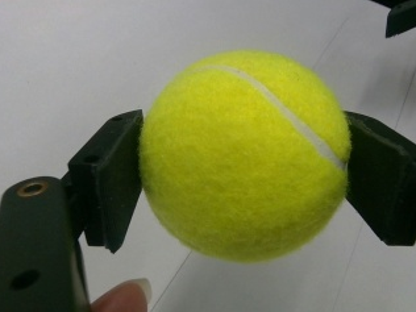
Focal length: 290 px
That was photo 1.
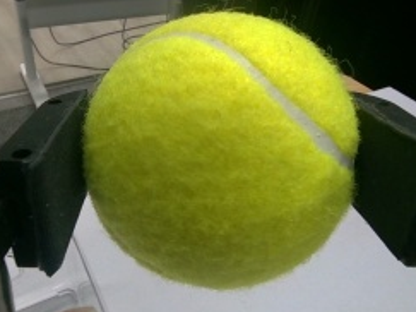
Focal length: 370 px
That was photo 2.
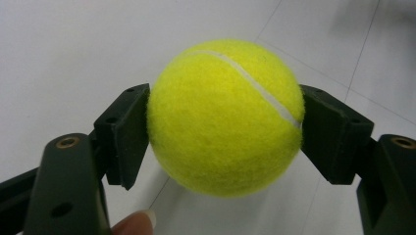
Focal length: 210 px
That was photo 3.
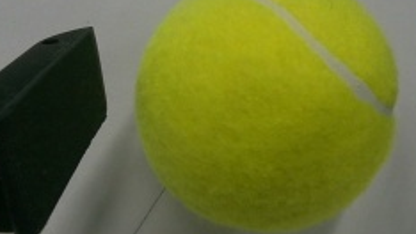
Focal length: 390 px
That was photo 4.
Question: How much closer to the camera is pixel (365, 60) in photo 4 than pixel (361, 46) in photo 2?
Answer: 51.2 in

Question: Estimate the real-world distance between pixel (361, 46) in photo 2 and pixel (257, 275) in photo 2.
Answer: Around 57.5 in

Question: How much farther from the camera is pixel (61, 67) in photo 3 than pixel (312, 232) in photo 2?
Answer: 2.5 in

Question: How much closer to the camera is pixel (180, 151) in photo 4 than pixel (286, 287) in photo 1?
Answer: 3.8 in

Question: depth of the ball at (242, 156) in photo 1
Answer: Around 3.1 in

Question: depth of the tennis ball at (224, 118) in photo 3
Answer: Around 3.1 in

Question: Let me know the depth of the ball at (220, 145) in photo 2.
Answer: Around 3.1 in

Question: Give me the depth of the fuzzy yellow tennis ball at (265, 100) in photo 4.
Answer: Around 2.7 in

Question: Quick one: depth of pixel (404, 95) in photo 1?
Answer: Around 11.1 in

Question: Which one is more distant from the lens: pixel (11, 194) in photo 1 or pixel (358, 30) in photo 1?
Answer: Pixel (358, 30) in photo 1

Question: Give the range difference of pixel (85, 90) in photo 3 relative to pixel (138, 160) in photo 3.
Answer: Around 2.3 in

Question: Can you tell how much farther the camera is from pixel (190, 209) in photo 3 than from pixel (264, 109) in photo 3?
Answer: Around 2.1 in

